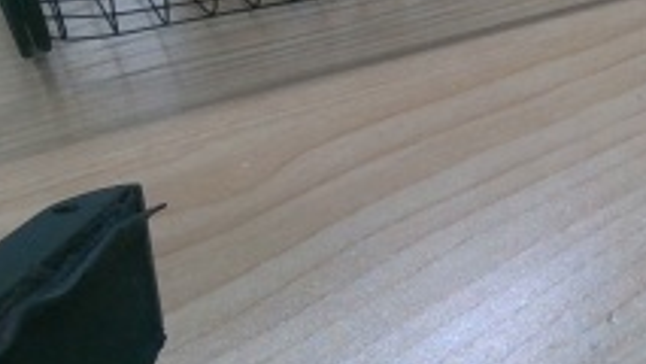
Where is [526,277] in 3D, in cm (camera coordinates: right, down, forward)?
(4.8, 2.2, 14.8)

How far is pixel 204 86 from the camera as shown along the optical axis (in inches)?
7.36

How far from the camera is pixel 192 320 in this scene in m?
0.139

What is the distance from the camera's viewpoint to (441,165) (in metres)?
0.171

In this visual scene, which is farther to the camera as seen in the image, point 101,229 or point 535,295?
point 535,295

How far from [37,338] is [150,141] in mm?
108

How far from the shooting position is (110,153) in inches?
6.65

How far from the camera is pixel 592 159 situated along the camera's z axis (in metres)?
0.175

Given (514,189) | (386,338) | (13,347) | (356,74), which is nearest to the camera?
(13,347)

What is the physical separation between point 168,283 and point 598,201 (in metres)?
0.108

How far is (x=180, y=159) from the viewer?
0.168m

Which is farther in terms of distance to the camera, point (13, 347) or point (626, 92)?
point (626, 92)

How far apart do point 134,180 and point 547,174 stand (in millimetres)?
104

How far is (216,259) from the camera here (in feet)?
0.489

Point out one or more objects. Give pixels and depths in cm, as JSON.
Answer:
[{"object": "counter", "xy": [486, 329], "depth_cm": 13.9}]

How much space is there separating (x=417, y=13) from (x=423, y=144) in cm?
6.0

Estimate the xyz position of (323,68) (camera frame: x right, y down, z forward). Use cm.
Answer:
(0.1, -3.3, 19.5)

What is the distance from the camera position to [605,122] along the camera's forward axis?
7.32 inches
